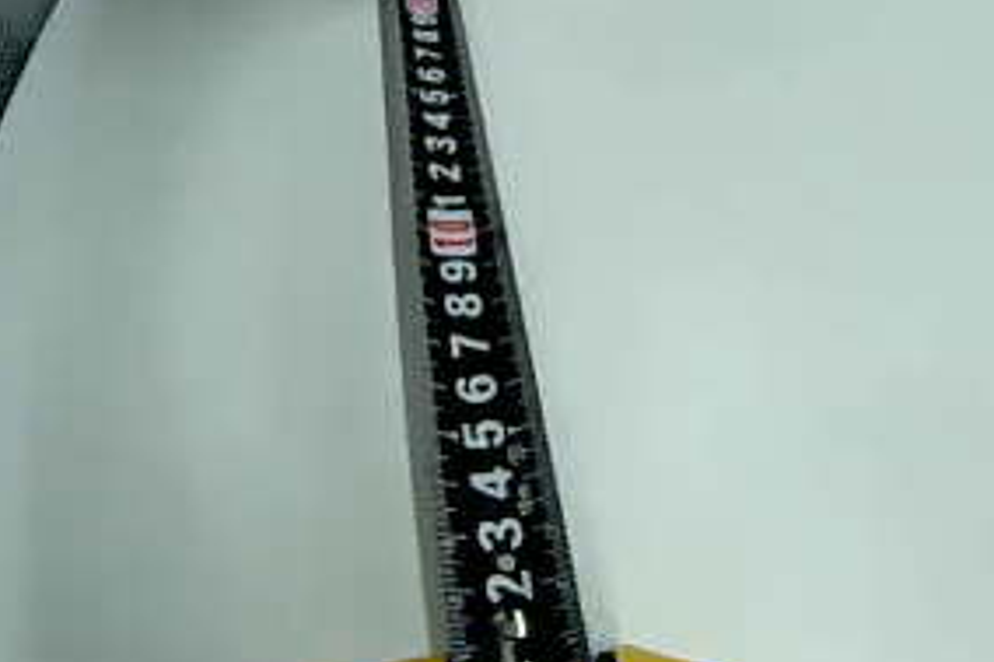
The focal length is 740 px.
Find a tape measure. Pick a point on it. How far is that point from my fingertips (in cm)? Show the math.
Where the fingertips would meet: at (553, 626), depth ≈ 12.5 cm
Tape measure: at (516, 642), depth ≈ 11.3 cm
Forward = object depth - fingertip depth = 11.3 - 12.5 = -1.2 cm
Right of the fingertips ≈ -0.7 cm
Down from the fingertips ≈ -0.3 cm
Total distance = √(forward² + right² + down²) = √((-1.2)² + (-0.7)² + (-0.3)²) = 1.4 cm
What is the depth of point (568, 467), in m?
0.15
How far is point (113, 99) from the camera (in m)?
0.22
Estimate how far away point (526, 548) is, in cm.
12.8
